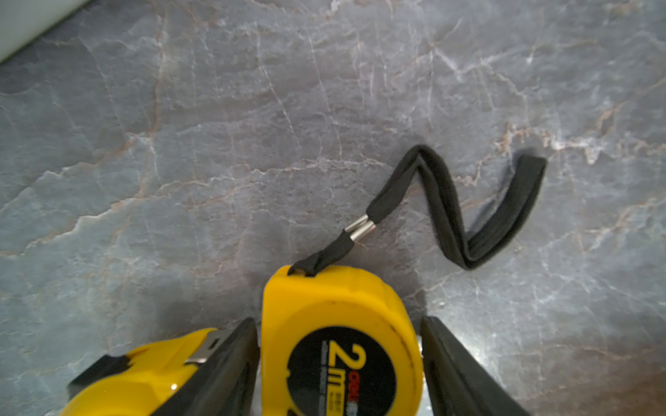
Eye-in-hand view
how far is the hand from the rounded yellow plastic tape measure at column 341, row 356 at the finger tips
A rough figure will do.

Approximately 2 cm.

